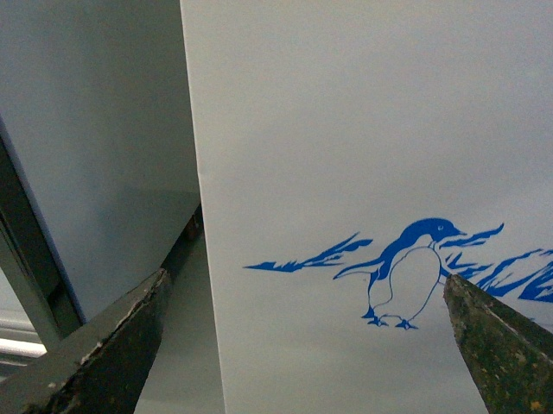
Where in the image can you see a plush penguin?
not in view
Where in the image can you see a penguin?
(405, 271)
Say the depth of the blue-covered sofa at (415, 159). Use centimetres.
not visible
